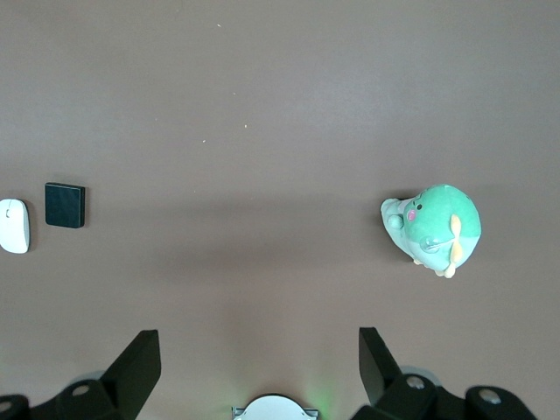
What's the length of the vector from the spot at pixel <289, 225> to the phone @ <66, 206>?
a. 699 millimeters
b. 438 millimeters
b. 438 millimeters

Compute the depth of the mouse @ <13, 226> in camera coordinates.
a. 668 millimeters
b. 150 millimeters
c. 316 millimeters
a. 668 millimeters

camera to the phone @ <66, 206> distance pls
a. 657 millimeters
b. 463 millimeters
a. 657 millimeters

What's the distance from my viewpoint to the spot at pixel <449, 307>?
a. 1449 millimeters
b. 659 millimeters
c. 3186 millimeters
b. 659 millimeters

How far into the scene is the spot at pixel <181, 171>, counting from the camera?
a. 73 millimeters
b. 645 millimeters
c. 151 millimeters
d. 312 millimeters
b. 645 millimeters

